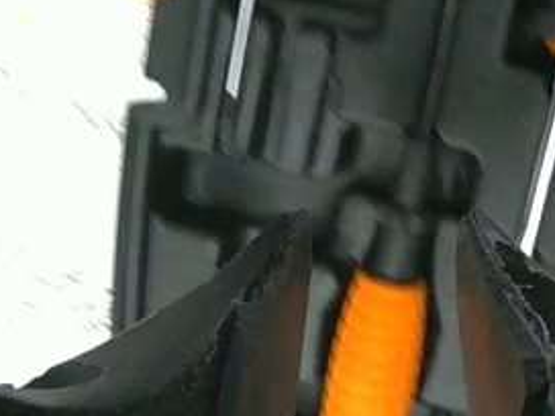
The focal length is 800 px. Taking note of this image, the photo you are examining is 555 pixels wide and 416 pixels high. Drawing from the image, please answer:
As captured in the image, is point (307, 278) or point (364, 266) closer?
point (307, 278)

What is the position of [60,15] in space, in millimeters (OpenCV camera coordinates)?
(-74, -67, 280)

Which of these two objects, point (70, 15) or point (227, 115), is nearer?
point (227, 115)

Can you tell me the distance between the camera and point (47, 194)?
0.980ft

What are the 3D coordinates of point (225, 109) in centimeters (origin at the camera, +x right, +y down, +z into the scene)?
(-1.5, -3.0, 24.1)

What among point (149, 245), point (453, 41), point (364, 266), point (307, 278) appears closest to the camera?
point (307, 278)

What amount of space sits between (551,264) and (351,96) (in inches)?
2.87

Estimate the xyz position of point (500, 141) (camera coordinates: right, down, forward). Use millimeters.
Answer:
(61, -18, 213)

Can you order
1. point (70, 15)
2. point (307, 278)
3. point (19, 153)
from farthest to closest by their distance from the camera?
point (19, 153), point (70, 15), point (307, 278)

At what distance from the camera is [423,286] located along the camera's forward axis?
23.4 cm

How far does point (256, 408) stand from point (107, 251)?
209 millimetres

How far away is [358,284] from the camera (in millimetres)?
236

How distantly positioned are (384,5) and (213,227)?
88mm

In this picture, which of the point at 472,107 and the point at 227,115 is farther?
the point at 227,115

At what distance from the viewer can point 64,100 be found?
0.287 metres

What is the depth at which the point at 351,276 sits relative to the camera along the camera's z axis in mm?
242

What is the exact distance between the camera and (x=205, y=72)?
0.235 meters

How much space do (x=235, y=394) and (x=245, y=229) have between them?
173mm

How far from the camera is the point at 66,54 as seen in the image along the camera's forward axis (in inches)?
11.14

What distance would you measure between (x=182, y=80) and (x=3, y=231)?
0.371 ft

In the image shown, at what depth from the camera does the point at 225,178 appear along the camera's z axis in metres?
0.258

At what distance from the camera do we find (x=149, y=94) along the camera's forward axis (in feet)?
0.902
